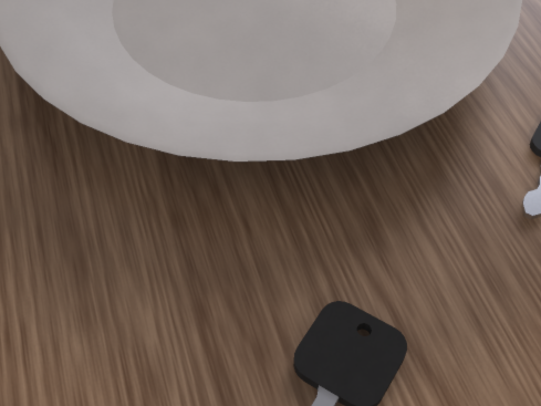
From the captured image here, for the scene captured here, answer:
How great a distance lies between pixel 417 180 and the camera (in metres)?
0.242

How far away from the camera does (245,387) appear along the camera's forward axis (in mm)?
199

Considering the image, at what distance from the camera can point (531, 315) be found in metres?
0.213

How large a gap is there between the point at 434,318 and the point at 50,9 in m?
0.174

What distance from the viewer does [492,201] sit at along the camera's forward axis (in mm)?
237

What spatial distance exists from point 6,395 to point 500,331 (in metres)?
0.136

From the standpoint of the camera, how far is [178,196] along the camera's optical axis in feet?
0.775

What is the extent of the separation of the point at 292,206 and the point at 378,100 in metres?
0.046

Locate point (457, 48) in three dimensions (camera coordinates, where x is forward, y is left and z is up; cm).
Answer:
(25.6, -6.4, 5.3)

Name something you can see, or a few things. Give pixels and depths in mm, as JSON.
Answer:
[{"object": "key", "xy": [344, 366], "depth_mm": 199}, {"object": "plate", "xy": [255, 29], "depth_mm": 279}]

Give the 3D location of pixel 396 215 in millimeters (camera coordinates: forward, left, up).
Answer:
(233, -39, -4)

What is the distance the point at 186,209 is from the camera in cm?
23.3

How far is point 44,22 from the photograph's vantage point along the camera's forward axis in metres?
0.263

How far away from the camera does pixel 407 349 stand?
20.6 cm
